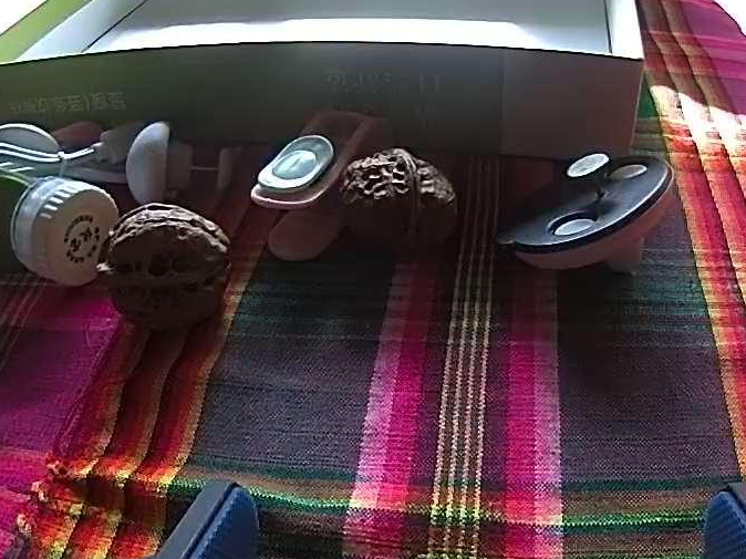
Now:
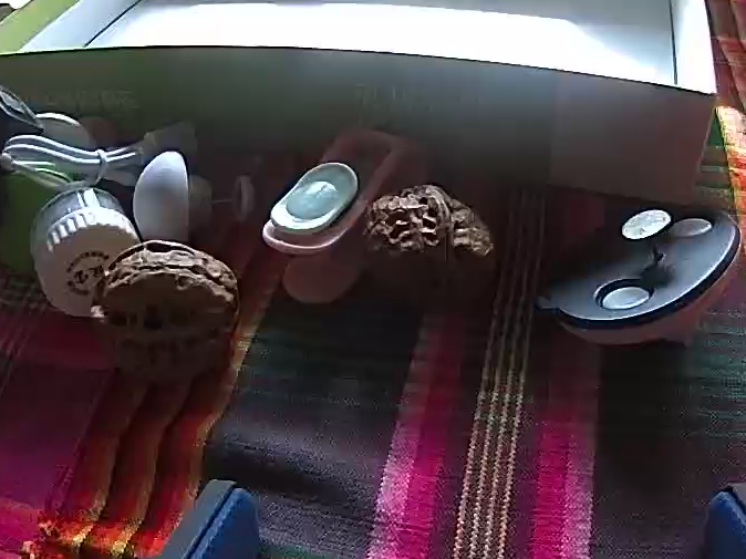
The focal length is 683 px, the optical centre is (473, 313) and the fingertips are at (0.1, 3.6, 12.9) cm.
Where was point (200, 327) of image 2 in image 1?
[198, 273]
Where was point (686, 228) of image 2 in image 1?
[625, 172]
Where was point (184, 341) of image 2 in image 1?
[184, 287]
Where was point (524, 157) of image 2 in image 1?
[478, 127]
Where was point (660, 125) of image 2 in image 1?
[598, 91]
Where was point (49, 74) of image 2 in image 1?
[44, 80]
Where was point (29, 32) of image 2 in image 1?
[16, 50]
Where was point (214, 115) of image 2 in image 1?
[194, 111]
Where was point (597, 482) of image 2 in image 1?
[562, 387]
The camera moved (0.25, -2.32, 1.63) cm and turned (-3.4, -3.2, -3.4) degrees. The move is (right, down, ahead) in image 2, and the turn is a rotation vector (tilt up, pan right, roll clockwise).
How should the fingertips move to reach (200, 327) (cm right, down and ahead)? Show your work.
In image 1: (198, 273)
Lens distortion: noticeable, but triangulation still works here
With the camera's turn undone = (198, 273) rotated by (3.4, 3.2, 3.4) degrees = (244, 218)
Parallax in y = 218 - 327 = -109 px
Pixels from centre = 218 - 313 = -95 px
Depth = (focal length * move down - pixels from centre * move ahead) / parallax = (683 * (-2.32) - (-95) * 1.63) / (-109) = (-1584.56 - (-154.85)) / (-109) = -1429.71 / (-109) = 13.1 cm
Right of the camera ≈ -5.5 cm
Down from the camera ≈ 0.3 cm
From the fingertips = (right, down, depth) - fingertips = (-5.5, 0.3, 13.1) - (0.1, 3.6, 12.9) = (-5.6, -3.3, 0.2) cm
Is that point where the fingertips would close? no
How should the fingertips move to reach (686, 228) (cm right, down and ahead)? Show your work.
In image 1: (625, 172)
Lens distortion: small
With the camera's turn undone = (625, 172) rotated by (3.4, 3.2, 3.4) degrees = (678, 138)
Parallax in y = 138 - 228 = -90 px
Pixels from centre = 138 - 313 = -175 px
Depth = (focal length * move down - pixels from centre * move ahead) / parallax = (683 * (-2.32) - (-175) * 1.63) / (-90) = (-1584.56 - (-285.25)) / (-90) = -1299.31 / (-90) = 14.4 cm
Right of the camera ≈ 4.7 cm
Down from the camera ≈ -1.9 cm
From the fingertips = (right, down, depth) - fingertips = (4.7, -1.9, 14.4) - (0.1, 3.6, 12.9) = (4.6, -5.5, 1.5) cm
Is that point where the fingertips would close? no
